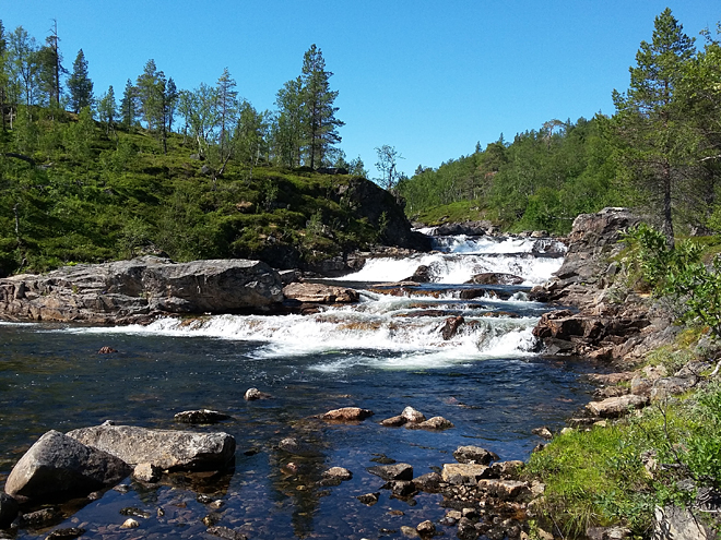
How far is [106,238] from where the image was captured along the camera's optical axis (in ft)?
166

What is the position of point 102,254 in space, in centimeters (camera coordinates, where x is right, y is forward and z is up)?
(-2417, 4588, 143)

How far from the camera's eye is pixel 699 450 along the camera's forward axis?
523cm

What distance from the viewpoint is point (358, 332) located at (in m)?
26.8

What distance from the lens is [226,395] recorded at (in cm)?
1587

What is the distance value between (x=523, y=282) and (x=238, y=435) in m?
39.4

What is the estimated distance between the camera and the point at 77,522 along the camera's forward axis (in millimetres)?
7629

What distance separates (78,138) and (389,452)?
76.0 meters

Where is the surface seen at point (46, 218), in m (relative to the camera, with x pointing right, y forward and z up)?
(-31.81, 49.66, 5.20)

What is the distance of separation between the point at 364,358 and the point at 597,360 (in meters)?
10.3

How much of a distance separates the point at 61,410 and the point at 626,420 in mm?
14428

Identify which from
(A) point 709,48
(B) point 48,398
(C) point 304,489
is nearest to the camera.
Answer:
(C) point 304,489

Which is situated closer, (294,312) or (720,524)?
(720,524)

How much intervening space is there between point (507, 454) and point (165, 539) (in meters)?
6.89

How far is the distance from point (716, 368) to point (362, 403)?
9123 millimetres

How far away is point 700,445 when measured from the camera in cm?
529

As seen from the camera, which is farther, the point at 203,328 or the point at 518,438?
the point at 203,328

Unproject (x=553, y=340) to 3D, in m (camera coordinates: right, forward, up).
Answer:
(9.25, 23.52, -3.41)

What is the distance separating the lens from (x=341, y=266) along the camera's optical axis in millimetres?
61125

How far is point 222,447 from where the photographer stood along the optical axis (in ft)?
32.0

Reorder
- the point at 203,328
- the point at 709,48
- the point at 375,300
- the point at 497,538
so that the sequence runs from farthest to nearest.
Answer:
the point at 375,300 → the point at 203,328 → the point at 709,48 → the point at 497,538

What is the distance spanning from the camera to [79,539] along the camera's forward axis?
710cm

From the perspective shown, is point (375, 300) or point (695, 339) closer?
point (695, 339)
